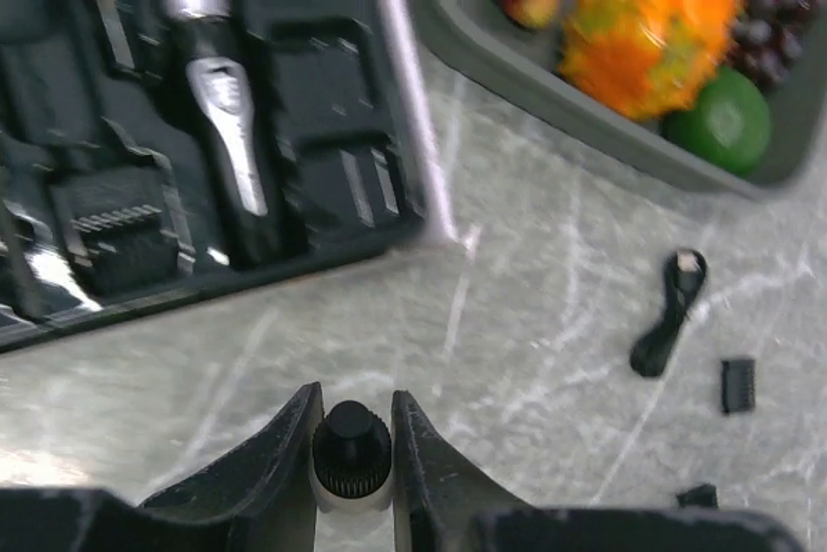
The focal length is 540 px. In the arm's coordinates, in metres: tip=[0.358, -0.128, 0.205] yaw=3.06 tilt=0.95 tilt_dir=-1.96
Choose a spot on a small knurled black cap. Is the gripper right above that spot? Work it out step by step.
Small knurled black cap: at (353, 446)
Spot straight below the gripper: (250, 364)
Error right in the picture ≈ -0.012 m, ignoring height (the point only appears right of the landing spot because of the viewpoint)
Error up in the picture ≈ -0.007 m
Picture right, in the arm's axes = (cos(yaw), sin(yaw)) = (cos(3.06), sin(3.06)) = (-0.997, 0.082)
Picture up, in the arm's axes = (-sin(yaw), cos(yaw)) = (-0.082, -0.997)
Move = error right · picture right + error up · picture up = -0.012 · (-0.997, 0.082) + (-0.007) · (-0.082, -0.997) = (0.013, 0.006) m
Goal = tip + move = (0.358, -0.128) + (0.013, 0.006) = (0.371, -0.122) m
Length of the move = √(0.013² + 0.006²) = 0.014 m
Lined up (within 0.02 m)? 0.014 < 0.02, so yes
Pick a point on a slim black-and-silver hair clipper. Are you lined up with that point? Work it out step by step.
Slim black-and-silver hair clipper: at (227, 132)
Spot straight below the gripper: (250, 364)
Error right in the picture ≈ -0.022 m
Error up in the picture ≈ 0.119 m
Picture right, in the arm's axes = (cos(yaw), sin(yaw)) = (cos(3.06), sin(3.06)) = (-0.997, 0.082)
Picture up, in the arm's axes = (-sin(yaw), cos(yaw)) = (-0.082, -0.997)
Move = error right · picture right + error up · picture up = -0.022 · (-0.997, 0.082) + 0.119 · (-0.082, -0.997) = (0.012, -0.120) m
Goal = tip + move = (0.358, -0.128) + (0.012, -0.120) = (0.370, -0.248) m
Length of the move = √(0.012² + (-0.120)²) = 0.121 m
Lined up (within 0.02 m)? 0.121 ≥ 0.02, so no
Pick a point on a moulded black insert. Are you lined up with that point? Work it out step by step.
Moulded black insert: at (93, 223)
Spot straight below the gripper: (250, 364)
Error right in the picture ≈ -0.081 m
Error up in the picture ≈ 0.069 m
Picture right, in the arm's axes = (cos(yaw), sin(yaw)) = (cos(3.06), sin(3.06)) = (-0.997, 0.082)
Picture up, in the arm's axes = (-sin(yaw), cos(yaw)) = (-0.082, -0.997)
Move = error right · picture right + error up · picture up = -0.081 · (-0.997, 0.082) + 0.069 · (-0.082, -0.997) = (0.075, -0.075) m
Goal = tip + move = (0.358, -0.128) + (0.075, -0.075) = (0.433, -0.203) m
Length of the move = √(0.075² + (-0.075)²) = 0.106 m
Lined up (within 0.02 m)? 0.106 ≥ 0.02, so no
